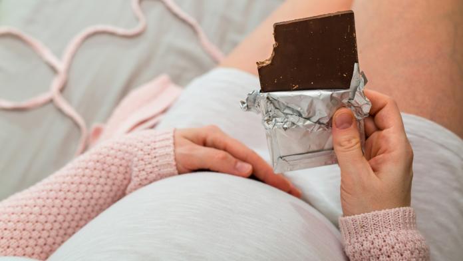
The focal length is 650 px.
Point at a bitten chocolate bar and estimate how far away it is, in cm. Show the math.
Location: (310, 54)
Edges: (260, 78), (354, 33)
Apparent size = sqrt((354 - 260)^2 + (78 - 33)^2) = 104 px
Physical size ≈ 8.1 cm
Distance from the camera = focal length * physical size / apparent size = 650 * 8.1 / 104 = 50.6 cm
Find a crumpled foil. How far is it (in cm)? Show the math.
Location: (306, 122)
Edges: (267, 138), (366, 98)
Apparent size = sqrt((366 - 267)^2 + (138 - 98)^2) = 107 px
Physical size ≈ 8.5 cm
Distance from the camera = focal length * physical size / apparent size = 650 * 8.5 / 107 = 51.6 cm
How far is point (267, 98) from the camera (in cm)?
51.0
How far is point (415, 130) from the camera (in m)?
0.619
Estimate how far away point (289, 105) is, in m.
0.511
